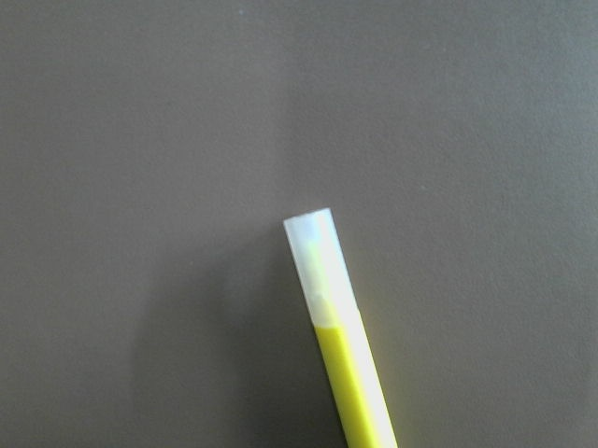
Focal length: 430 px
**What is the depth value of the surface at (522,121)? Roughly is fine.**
I'd say 6in.

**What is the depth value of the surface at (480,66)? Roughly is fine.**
I'd say 6in.

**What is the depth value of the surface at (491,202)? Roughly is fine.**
I'd say 6in.

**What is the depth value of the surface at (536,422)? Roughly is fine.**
I'd say 6in.

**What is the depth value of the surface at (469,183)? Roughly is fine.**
I'd say 6in.

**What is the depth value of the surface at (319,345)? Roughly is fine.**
I'd say 6in.

